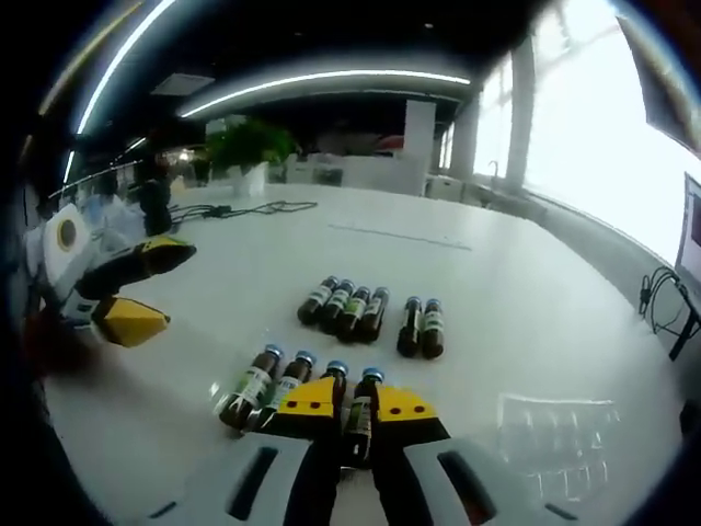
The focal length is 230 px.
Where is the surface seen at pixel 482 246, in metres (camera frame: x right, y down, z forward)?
(0.250, -0.051, 0.438)

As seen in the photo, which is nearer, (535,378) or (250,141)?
(535,378)

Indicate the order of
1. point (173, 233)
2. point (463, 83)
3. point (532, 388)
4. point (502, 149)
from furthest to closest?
point (463, 83) → point (502, 149) → point (173, 233) → point (532, 388)

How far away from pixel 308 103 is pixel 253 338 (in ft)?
16.43

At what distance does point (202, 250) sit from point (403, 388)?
1.236 feet

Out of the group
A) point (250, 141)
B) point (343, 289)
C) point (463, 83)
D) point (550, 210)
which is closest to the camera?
point (343, 289)

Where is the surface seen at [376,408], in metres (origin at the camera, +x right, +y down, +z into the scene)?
(0.006, 0.058, 0.085)

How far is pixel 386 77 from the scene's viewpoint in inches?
119.66

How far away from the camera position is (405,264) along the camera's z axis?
13.00 inches

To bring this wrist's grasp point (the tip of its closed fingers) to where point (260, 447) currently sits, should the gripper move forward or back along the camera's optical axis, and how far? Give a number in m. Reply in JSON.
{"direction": "back", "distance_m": 0.080}

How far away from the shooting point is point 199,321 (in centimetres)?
18.8

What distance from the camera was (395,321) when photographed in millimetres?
218

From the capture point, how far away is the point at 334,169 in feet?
11.74

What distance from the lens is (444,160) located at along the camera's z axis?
4195 mm

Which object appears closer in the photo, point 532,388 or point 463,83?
point 532,388

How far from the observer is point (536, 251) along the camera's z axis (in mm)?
451

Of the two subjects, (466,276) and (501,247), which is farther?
(501,247)

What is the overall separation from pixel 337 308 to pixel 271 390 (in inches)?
3.73

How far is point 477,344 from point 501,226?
0.58 meters

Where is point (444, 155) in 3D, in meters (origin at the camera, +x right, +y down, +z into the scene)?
(1.679, -2.378, 4.157)

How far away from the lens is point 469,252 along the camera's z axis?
0.40m

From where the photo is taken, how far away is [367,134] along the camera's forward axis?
13.014 ft

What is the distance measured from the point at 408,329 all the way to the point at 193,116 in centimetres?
609.6

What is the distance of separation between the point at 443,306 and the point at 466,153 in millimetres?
4340

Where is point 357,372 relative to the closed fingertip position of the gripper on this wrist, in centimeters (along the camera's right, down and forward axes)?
(-1.5, 2.1, 3.5)

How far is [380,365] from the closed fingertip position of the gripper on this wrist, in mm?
47

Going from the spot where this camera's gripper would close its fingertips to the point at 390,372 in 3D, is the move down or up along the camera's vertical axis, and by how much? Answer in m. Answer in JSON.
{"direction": "down", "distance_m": 0.022}
